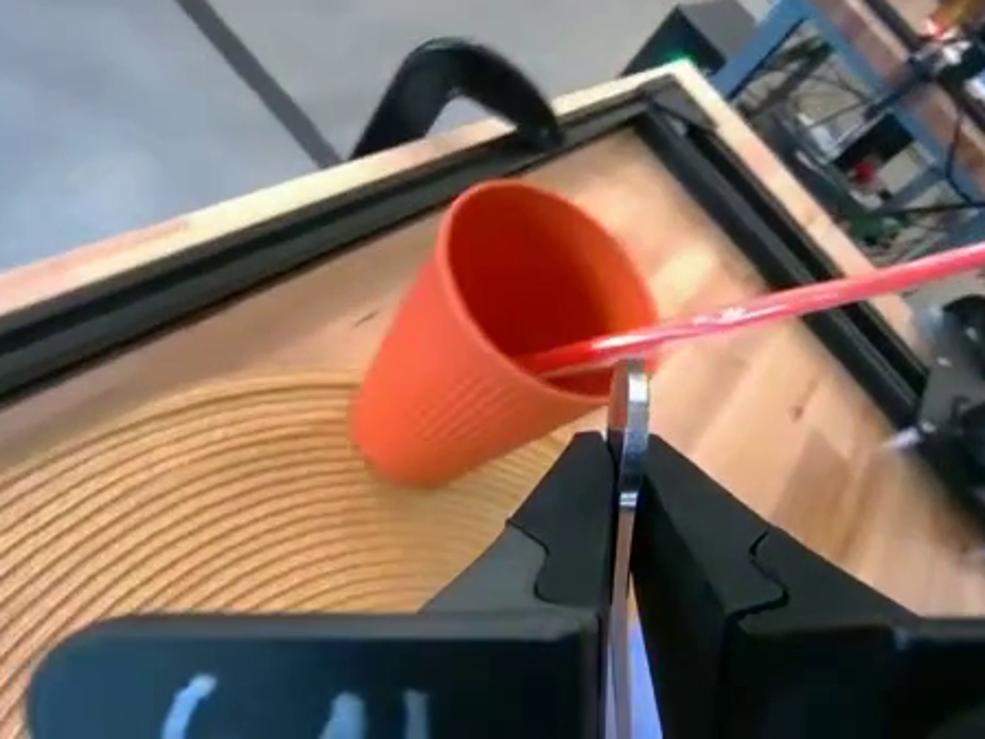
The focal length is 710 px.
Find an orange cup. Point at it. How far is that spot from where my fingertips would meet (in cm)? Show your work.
Where the fingertips would meet: at (628, 475), depth: about 11.0 cm
Orange cup: at (529, 286), depth: about 25.3 cm
Forward = object depth - fingertip depth = 25.3 - 11.0 = 14.3 cm
Right of the fingertips: about -2.2 cm
Down from the fingertips: about -4.2 cm
Total distance = sqrt(forward^2 + right^2 + down^2) = sqrt(14.3^2 + (-2.2)^2 + (-4.2)^2) = 15.1 cm
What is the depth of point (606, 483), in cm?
8.7
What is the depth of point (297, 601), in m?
0.228
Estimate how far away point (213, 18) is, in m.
1.467
